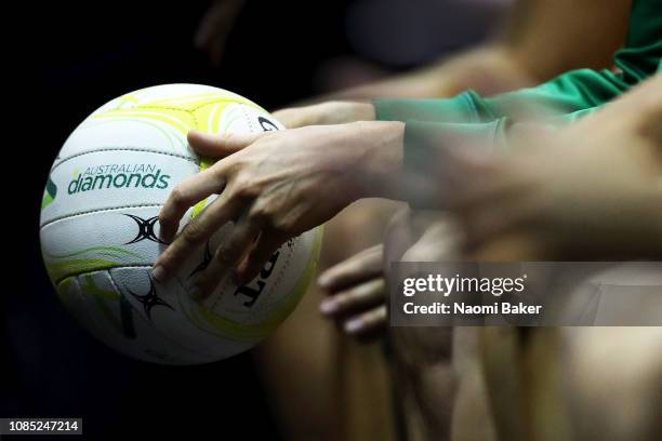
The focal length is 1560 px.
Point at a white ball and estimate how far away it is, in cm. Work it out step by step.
Position in the image: (127, 231)
Edge pixels: (107, 104), (207, 361)
Size in pixels = sqrt((207 - 107)^2 + (361 - 104)^2) = 276 px
Real size ≈ 21.8 cm
Depth = focal length * real size / size in pixels = 1560 * 21.8 / 276 = 123.2 cm
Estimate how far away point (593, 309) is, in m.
1.15
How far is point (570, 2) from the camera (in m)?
1.59
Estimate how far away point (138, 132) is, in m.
1.22
